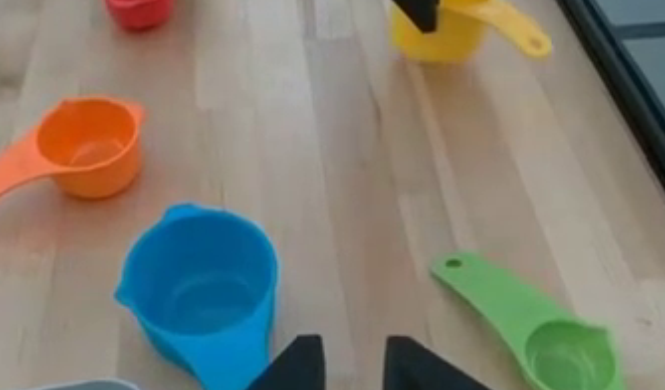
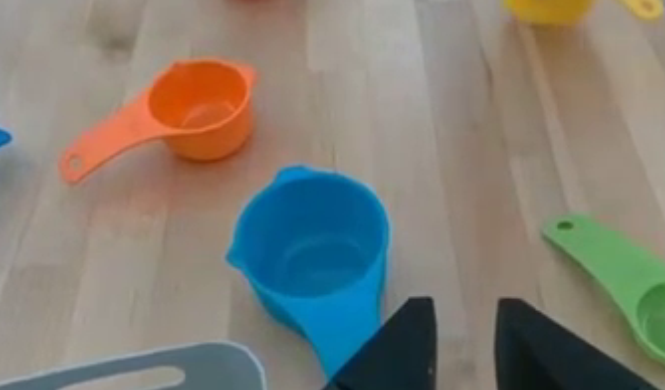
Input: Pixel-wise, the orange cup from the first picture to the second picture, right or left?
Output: Right.
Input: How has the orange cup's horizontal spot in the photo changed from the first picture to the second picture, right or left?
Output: Right.
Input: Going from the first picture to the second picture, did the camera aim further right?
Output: No.
